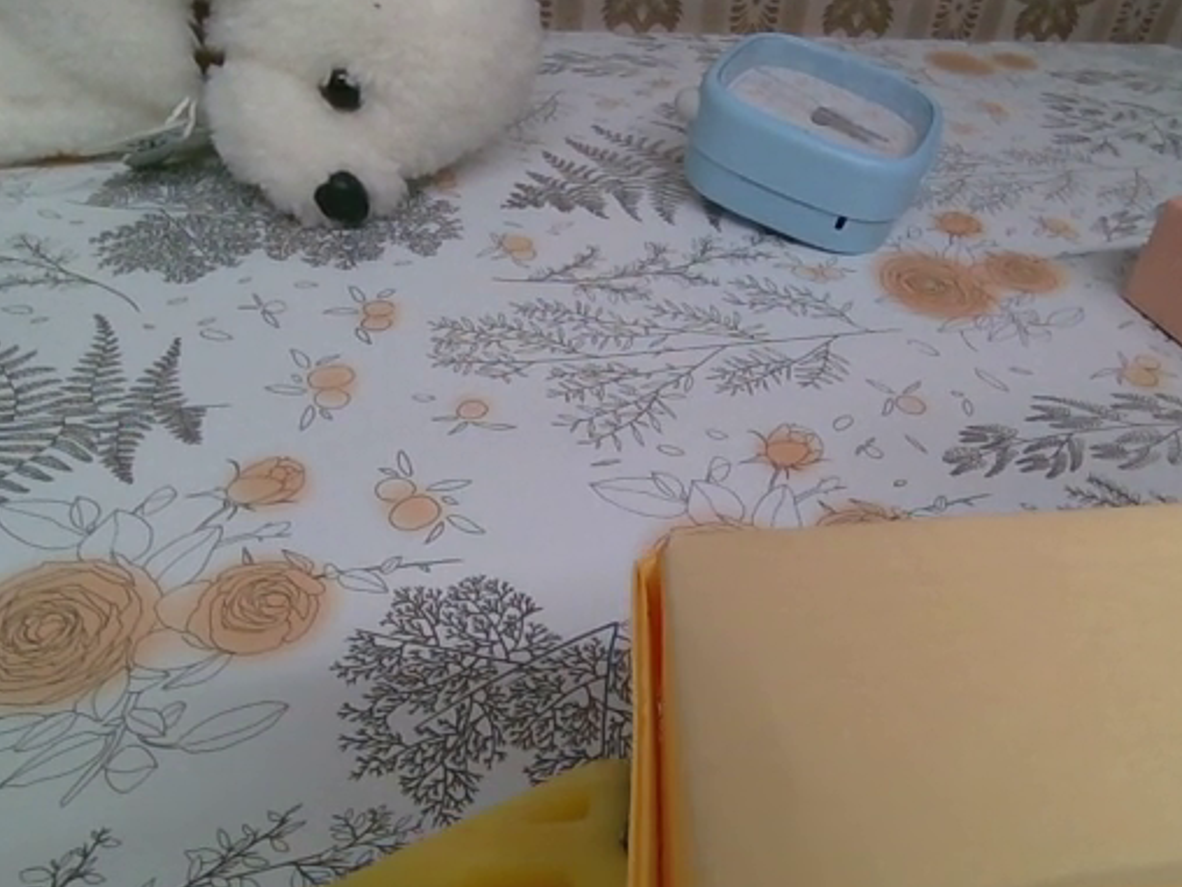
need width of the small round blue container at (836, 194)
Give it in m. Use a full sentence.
Edge to edge, the small round blue container at (836, 194) spans 0.086 m.
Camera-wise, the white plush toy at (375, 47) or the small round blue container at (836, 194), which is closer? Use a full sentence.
Out of the white plush toy at (375, 47) and the small round blue container at (836, 194), closest to the camera is the white plush toy.
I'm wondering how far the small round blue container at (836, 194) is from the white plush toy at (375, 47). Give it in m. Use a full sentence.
Taking depth into account, the white plush toy at (375, 47) and the small round blue container at (836, 194) are 0.162 m apart.
